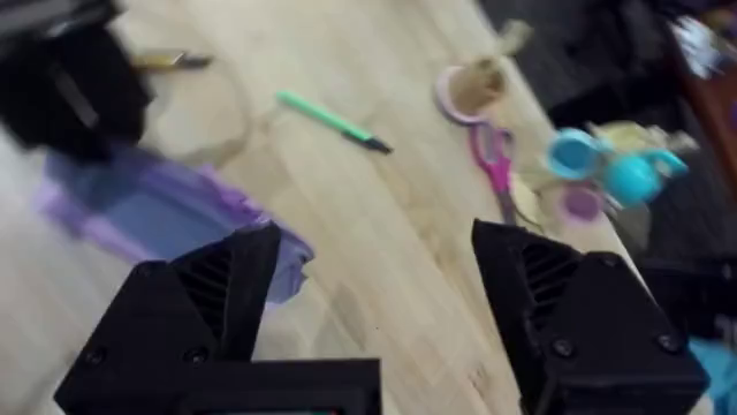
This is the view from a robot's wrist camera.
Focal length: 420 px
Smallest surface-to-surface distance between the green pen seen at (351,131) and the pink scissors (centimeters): 13.0 centimeters
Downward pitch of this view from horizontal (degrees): 62 deg
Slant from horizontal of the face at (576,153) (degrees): 90 deg
